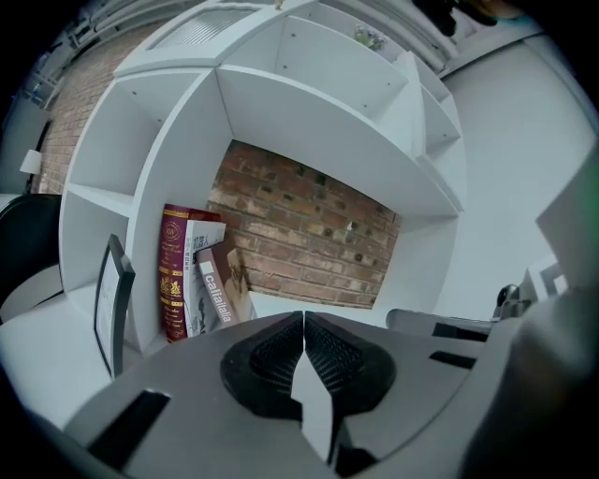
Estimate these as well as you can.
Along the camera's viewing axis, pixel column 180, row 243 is nineteen centimetres out.
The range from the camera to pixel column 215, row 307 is twenty-two centimetres.
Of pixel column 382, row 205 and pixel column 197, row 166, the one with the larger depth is pixel column 382, row 205.
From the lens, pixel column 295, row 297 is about fifty-two centimetres away.
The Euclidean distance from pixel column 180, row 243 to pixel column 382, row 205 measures seventy centimetres.
